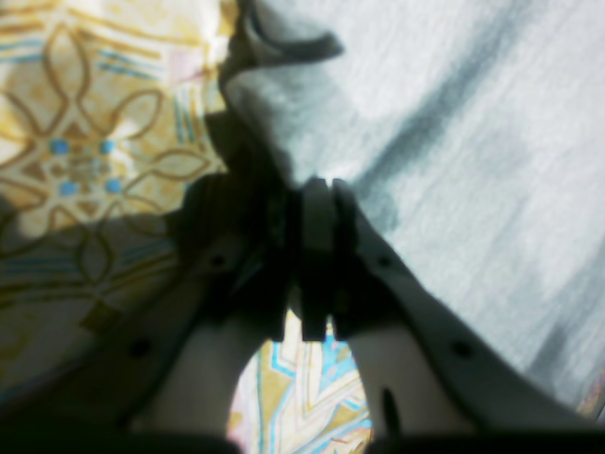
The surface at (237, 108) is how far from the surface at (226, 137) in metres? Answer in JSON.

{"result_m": 0.008}

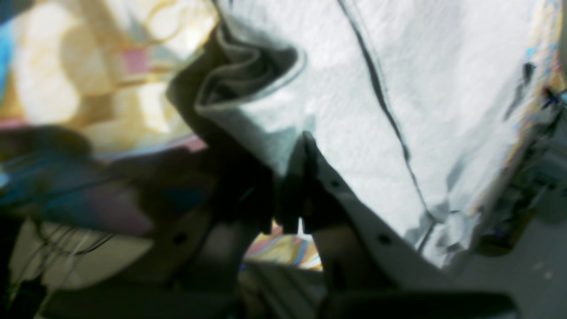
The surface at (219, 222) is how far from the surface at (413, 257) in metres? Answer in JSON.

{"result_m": 0.052}

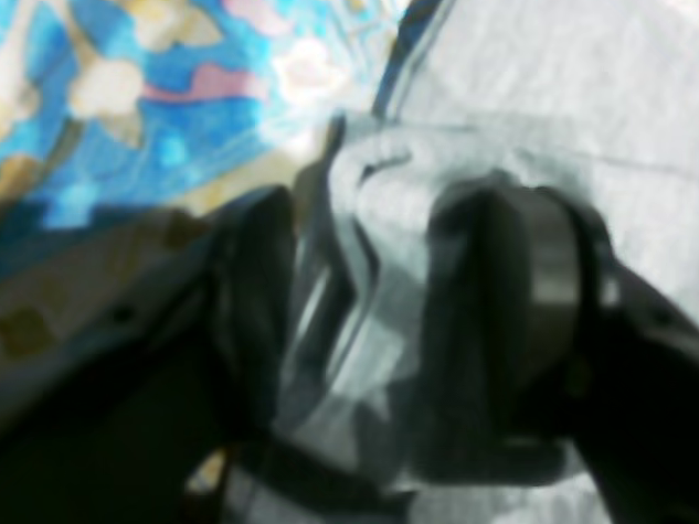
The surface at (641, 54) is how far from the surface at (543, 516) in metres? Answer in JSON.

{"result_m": 0.103}

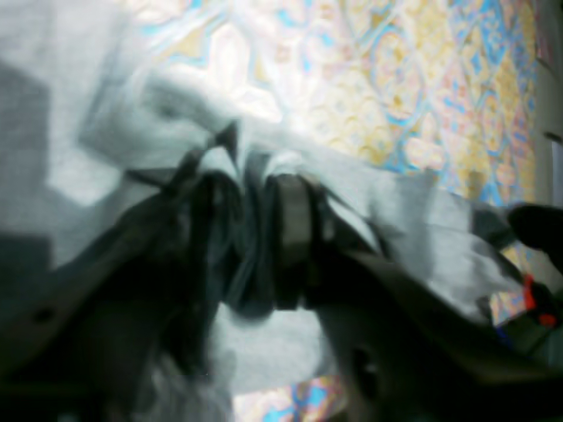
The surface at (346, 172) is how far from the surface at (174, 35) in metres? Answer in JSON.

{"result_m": 0.136}

